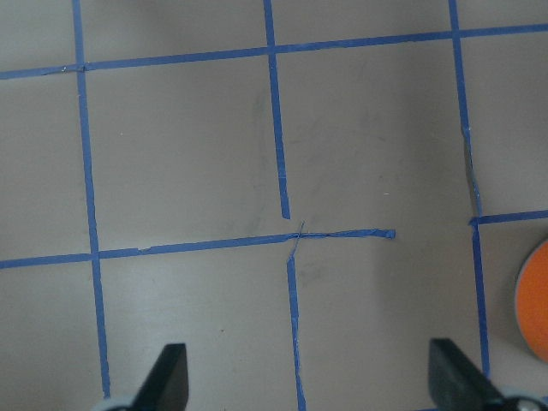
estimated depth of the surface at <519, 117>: 51 centimeters
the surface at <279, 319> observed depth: 50 centimeters
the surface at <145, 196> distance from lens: 50 centimeters
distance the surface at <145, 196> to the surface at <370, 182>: 28 centimeters
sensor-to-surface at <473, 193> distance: 51 centimeters
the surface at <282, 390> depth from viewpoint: 50 centimeters
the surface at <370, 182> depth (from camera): 50 centimeters
